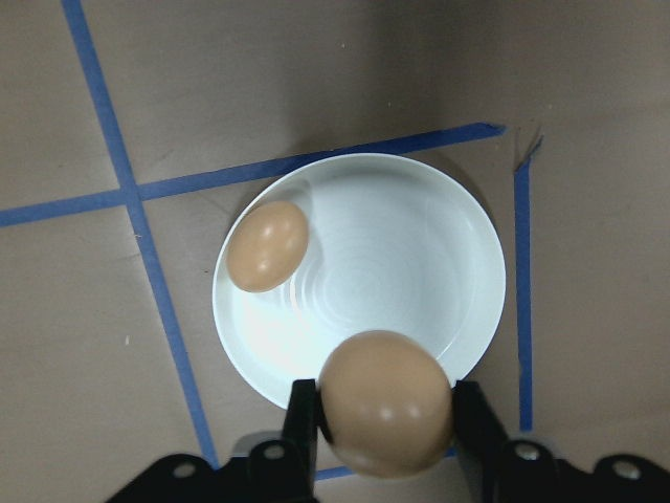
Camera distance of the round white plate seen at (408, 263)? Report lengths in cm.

29.0 centimetres

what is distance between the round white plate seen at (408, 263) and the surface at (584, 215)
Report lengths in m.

0.111 metres

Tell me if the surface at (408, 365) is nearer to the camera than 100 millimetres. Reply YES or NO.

NO

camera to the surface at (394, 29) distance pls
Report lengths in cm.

25.4 centimetres

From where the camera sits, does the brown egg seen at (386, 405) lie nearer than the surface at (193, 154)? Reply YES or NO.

YES

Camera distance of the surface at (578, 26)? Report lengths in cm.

25.9 centimetres

